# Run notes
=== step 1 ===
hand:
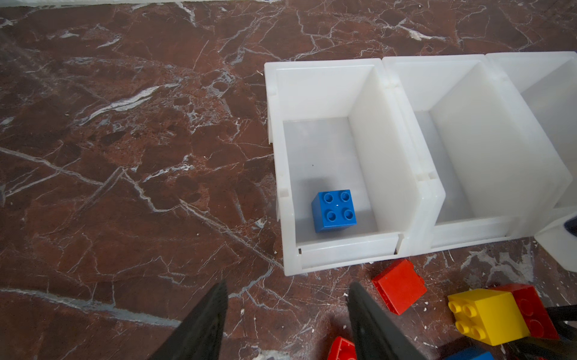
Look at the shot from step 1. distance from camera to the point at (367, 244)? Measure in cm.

18.0 centimetres

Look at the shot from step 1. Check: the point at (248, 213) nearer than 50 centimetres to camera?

Yes

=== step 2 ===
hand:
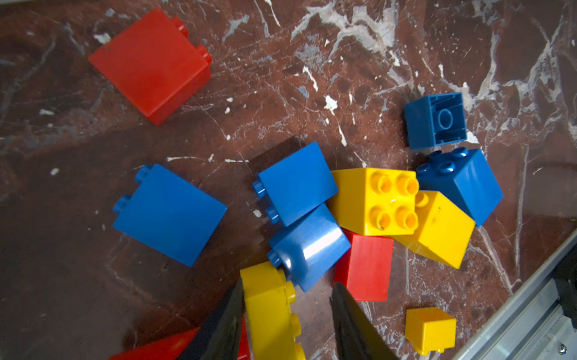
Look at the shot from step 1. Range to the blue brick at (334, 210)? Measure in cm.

19.0 centimetres

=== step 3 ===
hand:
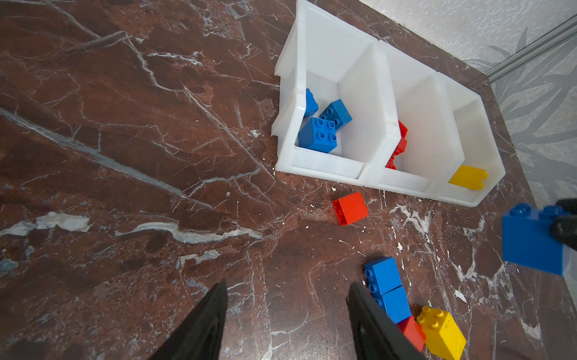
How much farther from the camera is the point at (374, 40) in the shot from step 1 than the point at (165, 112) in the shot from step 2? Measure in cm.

23.5 centimetres

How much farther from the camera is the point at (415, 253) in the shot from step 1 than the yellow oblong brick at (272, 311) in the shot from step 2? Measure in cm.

9.8 centimetres

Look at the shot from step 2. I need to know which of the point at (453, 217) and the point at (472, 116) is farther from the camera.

The point at (472, 116)

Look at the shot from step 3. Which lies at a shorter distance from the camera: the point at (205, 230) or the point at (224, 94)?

The point at (205, 230)

